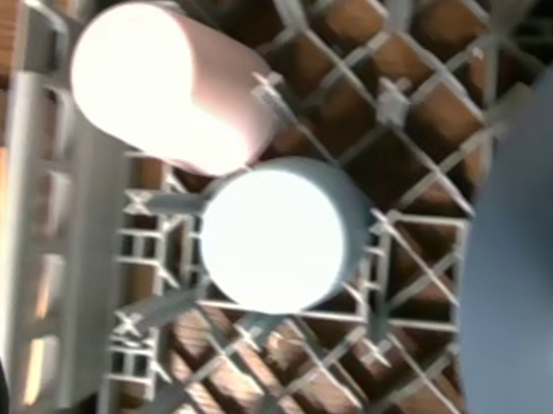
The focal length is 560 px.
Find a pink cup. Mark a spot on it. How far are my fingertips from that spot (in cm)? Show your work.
Where the fingertips would meet: pixel (293, 394), depth ~ 9.5 cm
Pink cup: pixel (165, 74), depth ~ 22.5 cm
Forward = object depth - fingertip depth = 22.5 - 9.5 = 13.0 cm
Right of the fingertips ~ -5.2 cm
Down from the fingertips ~ -8.2 cm
Total distance = sqrt(forward**2 + right**2 + down**2) = sqrt(13.0**2 + (-5.2)**2 + (-8.2)**2) = 16.2 cm
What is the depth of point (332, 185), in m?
0.234
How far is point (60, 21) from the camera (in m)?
0.256
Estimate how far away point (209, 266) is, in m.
0.216
